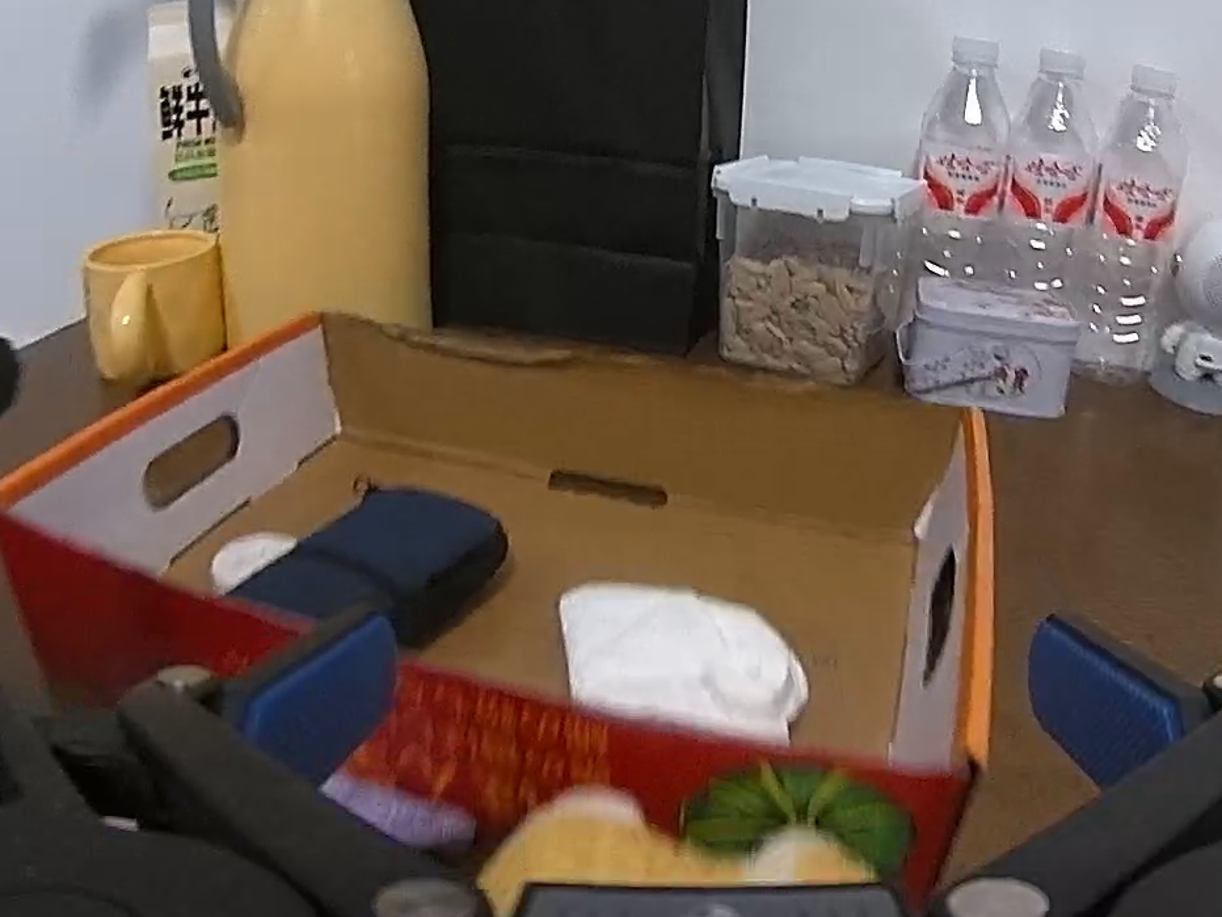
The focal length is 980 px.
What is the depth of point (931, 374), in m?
0.598
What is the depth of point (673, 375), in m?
0.439
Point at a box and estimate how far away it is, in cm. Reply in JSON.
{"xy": [812, 231], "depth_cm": 58.7}
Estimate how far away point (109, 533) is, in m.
0.328
